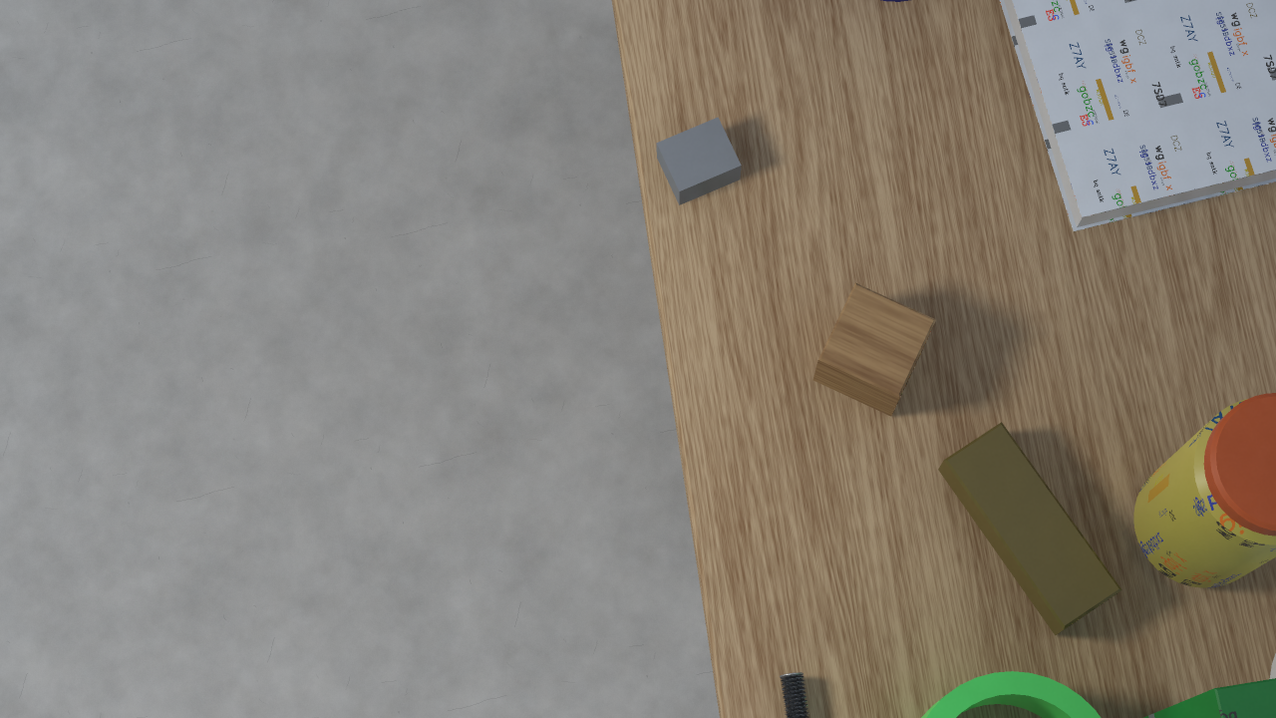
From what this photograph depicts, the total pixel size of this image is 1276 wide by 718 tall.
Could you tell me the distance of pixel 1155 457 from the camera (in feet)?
3.432

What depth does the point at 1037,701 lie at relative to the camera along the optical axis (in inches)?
38.60

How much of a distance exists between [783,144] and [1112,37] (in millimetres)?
175

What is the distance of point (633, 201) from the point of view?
79.53 inches

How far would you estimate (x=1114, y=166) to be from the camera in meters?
1.060

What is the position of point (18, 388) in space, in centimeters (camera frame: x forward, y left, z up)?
(198.4, 58.1, -2.8)

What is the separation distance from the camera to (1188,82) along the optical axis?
42.14 inches

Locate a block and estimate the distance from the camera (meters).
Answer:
[1029, 529], 1.012 meters

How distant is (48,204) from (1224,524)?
140.7 centimetres

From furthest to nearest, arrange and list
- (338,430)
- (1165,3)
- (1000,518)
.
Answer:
(338,430)
(1165,3)
(1000,518)

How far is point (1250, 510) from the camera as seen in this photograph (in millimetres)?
887

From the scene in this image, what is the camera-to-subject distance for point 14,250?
2.019 meters

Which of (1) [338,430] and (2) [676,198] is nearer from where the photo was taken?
(2) [676,198]

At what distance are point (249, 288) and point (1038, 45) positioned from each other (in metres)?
1.094

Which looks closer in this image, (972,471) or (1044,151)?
(972,471)

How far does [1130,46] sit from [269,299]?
3.634 feet

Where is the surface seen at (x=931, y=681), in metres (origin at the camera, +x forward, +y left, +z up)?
(1.020, -0.142, -0.155)

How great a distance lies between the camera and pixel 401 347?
1.988 meters
